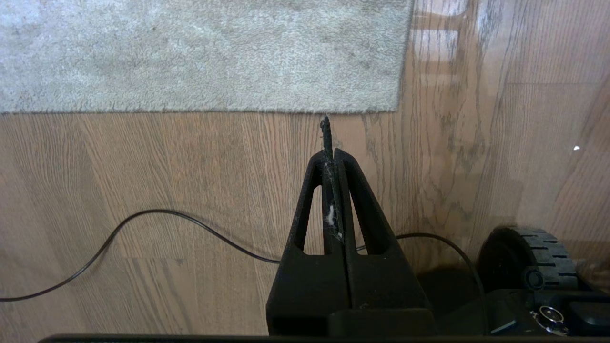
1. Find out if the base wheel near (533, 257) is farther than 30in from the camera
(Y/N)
N
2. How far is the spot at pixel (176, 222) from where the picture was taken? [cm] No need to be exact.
54cm
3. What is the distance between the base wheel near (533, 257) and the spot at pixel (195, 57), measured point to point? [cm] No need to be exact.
54cm
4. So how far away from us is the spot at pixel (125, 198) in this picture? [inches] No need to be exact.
21in
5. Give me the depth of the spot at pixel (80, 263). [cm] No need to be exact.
59cm
